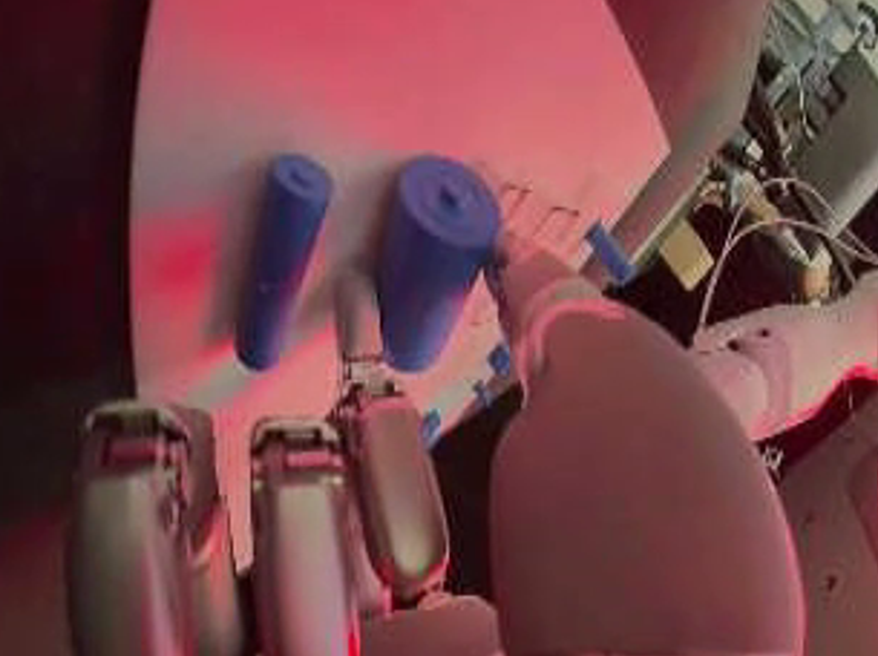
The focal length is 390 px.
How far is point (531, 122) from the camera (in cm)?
13.5
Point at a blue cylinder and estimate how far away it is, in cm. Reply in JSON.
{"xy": [297, 191], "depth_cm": 7.2}
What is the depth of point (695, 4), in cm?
14.4
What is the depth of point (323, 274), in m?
0.119
